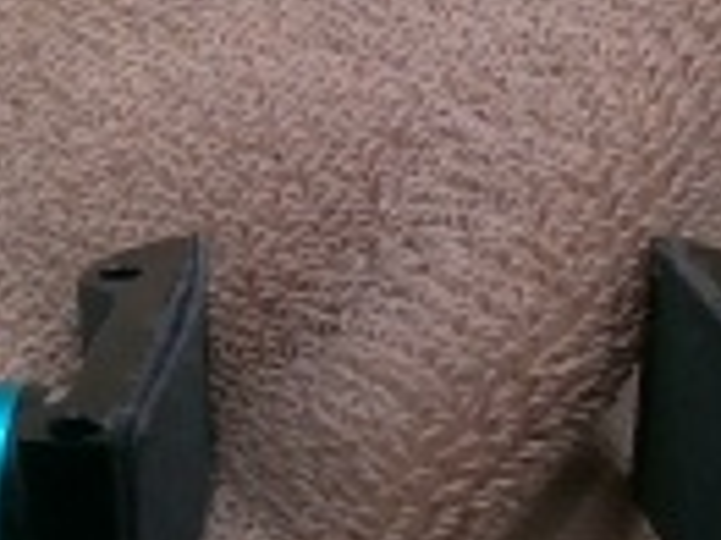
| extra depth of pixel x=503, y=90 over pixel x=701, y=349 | 0.020 meters |
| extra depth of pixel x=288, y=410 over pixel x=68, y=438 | 0.025 meters |
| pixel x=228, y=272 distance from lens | 0.099 meters |
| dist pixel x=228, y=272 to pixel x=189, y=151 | 0.013 meters |
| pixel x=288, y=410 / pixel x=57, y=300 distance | 0.021 meters |
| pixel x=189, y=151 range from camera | 0.105 meters |
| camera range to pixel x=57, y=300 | 0.097 meters |
